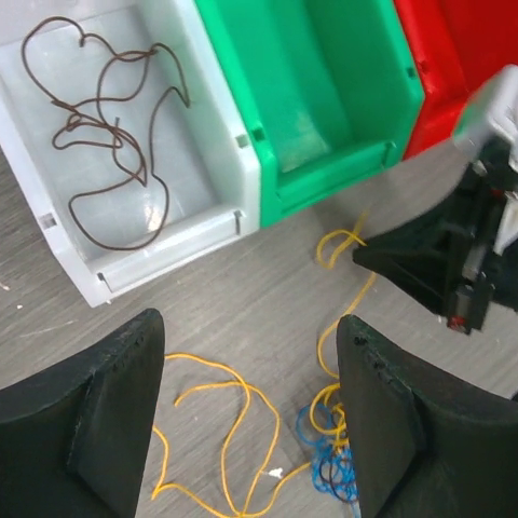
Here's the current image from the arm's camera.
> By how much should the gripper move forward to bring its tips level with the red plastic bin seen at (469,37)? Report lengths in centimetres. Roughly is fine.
approx. 30 centimetres
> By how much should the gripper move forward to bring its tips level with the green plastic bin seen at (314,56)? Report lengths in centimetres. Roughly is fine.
approx. 26 centimetres
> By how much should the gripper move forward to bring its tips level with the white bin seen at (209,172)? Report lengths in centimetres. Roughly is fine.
approx. 18 centimetres
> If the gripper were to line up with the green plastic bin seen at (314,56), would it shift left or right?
right
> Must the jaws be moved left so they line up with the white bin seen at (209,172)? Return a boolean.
true
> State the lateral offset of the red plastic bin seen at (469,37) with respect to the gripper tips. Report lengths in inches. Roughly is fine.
7 inches right
